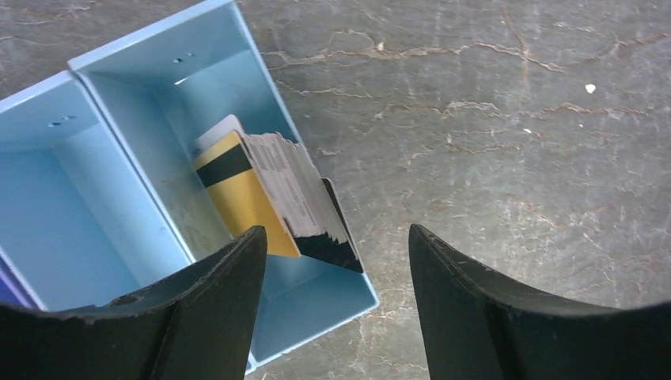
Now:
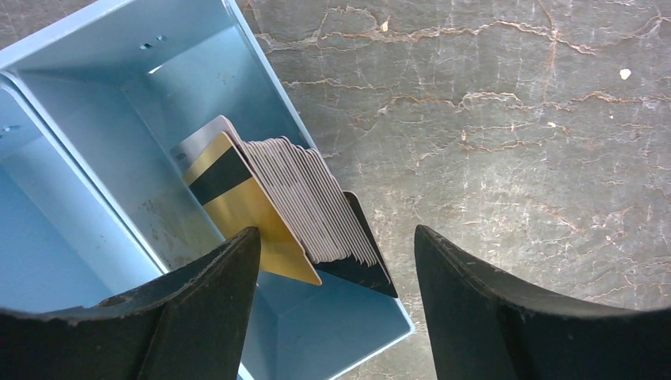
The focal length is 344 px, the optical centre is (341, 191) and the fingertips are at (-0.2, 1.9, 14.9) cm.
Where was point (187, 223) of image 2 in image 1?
[195, 201]
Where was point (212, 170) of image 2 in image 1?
[219, 160]
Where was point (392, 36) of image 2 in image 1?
[386, 54]
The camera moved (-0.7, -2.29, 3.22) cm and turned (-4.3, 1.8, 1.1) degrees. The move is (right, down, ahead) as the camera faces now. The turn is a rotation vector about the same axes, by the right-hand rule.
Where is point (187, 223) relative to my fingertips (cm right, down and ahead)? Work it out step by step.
In image 1: (195, 201)
Lens distortion: small
With the camera's turn undone = (195, 201) rotated by (4.3, -1.8, -1.1) degrees = (182, 178)
Parallax in y = 178 − 223 = -45 px
Pixels from centre = 178 − 191 = -13 px
Depth = (focal length × move down − pixels from centre × move ahead) ÷ parallax = (344 × (-2.29) − (-13) × 3.22) ÷ (-45) = (-787.76 − (-41.86)) ÷ (-45) = -745.9 ÷ (-45) = 16.6 cm
Right of the camera = (x − centre x) × depth ÷ focal length = (187 − 341) × 16.6 ÷ 344 = -7.4 cm
Down from the camera = (y − centre y) × depth ÷ focal length = (223 − 191) × 16.6 ÷ 344 = 1.5 cm
Offset = (right, down, depth) − fingertips = (-7.4, 1.5, 16.6) − (-0.2, 1.9, 14.9) = (-7.2, -0.4, 1.7) cm
Between the fingers? no
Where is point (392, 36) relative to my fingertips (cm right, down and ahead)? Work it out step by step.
In image 1: (386, 54)
Lens distortion: small
With the camera's turn undone = (386, 54) rotated by (4.3, -1.8, -1.1) degrees = (373, 23)
Parallax in x = 373 − 392 = -19 px
Pixels from centre = 373 − 341 = 32 px
Depth = (focal length × move right − pixels from centre × move ahead) ÷ parallax = (344 × (-0.7) − 32 × 3.22) ÷ (-19) = (-240.8 − 103.04) ÷ (-19) = -343.84 ÷ (-19) = 18.1 cm
Right of the camera = (x − centre x) × depth ÷ focal length = (392 − 341) × 18.1 ÷ 344 = 2.7 cm
Down from the camera = (y − centre y) × depth ÷ focal length = (36 − 191) × 18.1 ÷ 344 = -8.2 cm
Offset = (right, down, depth) − fingertips = (2.7, -8.2, 18.1) − (-0.2, 1.9, 14.9) = (2.9, -10.1, 3.2) cm
Between the fingers? no
